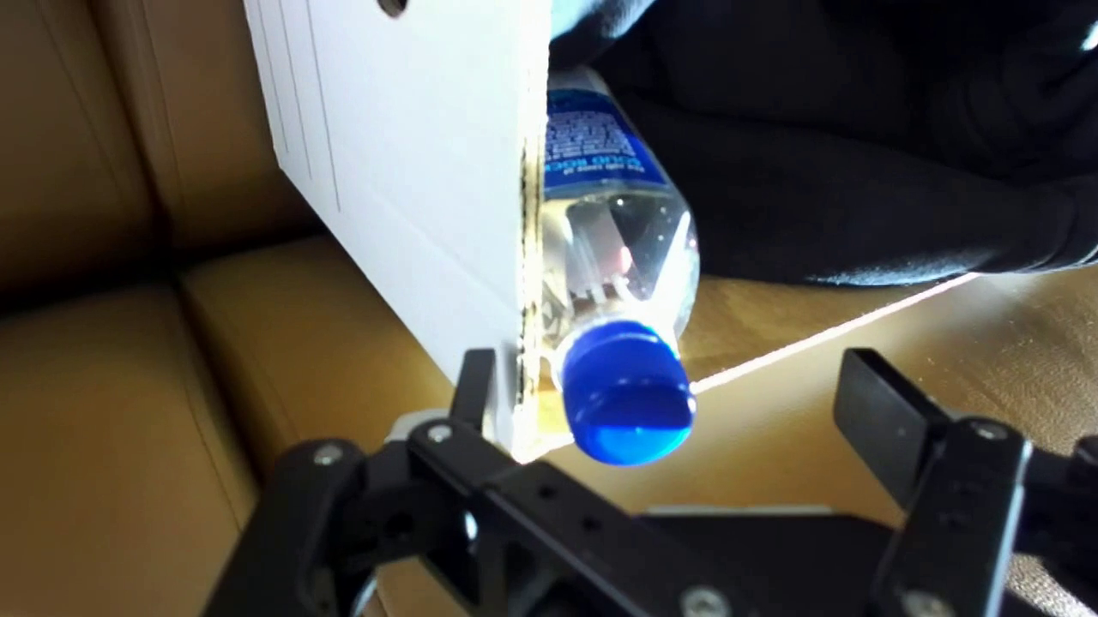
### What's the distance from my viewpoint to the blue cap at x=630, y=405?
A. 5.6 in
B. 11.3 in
A. 5.6 in

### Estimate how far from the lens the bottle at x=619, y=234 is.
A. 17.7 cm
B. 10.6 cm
A. 17.7 cm

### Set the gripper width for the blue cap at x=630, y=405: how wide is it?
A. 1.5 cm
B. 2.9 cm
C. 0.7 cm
B. 2.9 cm

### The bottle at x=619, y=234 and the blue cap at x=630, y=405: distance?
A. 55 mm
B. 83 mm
A. 55 mm

